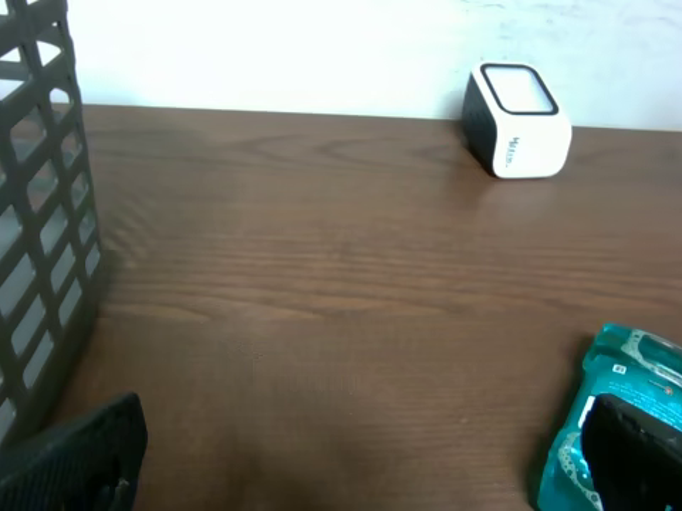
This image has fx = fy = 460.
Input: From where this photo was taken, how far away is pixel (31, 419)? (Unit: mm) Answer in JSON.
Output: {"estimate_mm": 212}
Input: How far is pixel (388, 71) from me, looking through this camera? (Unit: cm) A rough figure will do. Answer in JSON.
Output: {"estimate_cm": 55}
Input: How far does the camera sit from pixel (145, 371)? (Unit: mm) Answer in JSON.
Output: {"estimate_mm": 269}
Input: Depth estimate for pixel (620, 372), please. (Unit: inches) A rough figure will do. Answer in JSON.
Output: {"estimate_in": 10}
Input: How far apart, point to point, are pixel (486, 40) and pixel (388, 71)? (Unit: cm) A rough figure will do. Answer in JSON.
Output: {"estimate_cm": 12}
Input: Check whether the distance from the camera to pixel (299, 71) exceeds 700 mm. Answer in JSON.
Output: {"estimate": false}
